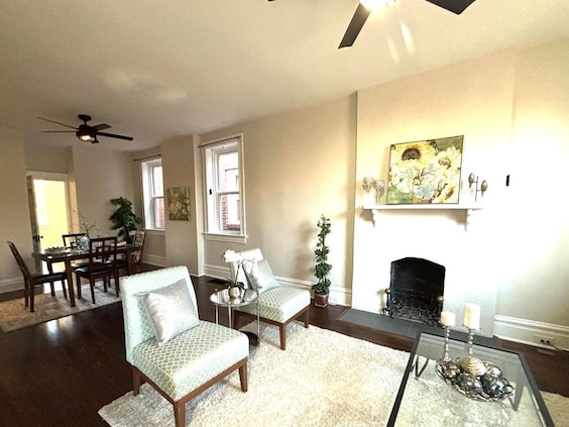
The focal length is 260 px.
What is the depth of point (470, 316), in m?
1.560
